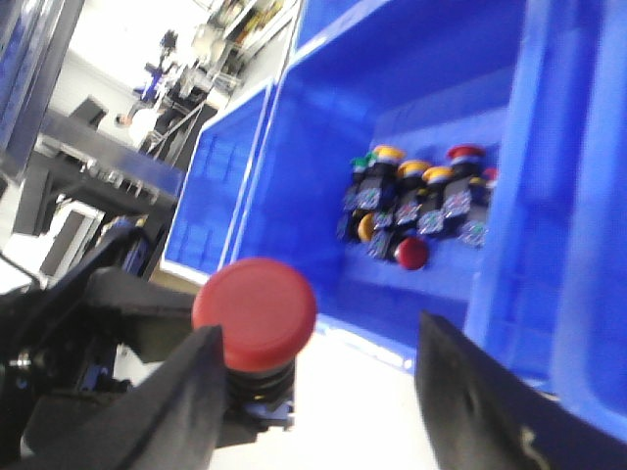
By my estimate, the spot at 522,95 is 0.26 m from the camera.
From where the picture was taken, the spot at 69,352 is about 0.19 m away.
The z-distance from the camera to the spot at 572,421 is 0.07 m.
Looking through the camera, the spot at 115,359 is about 0.21 m away.
The spot at 156,453 lies at roughly 0.08 m from the camera.
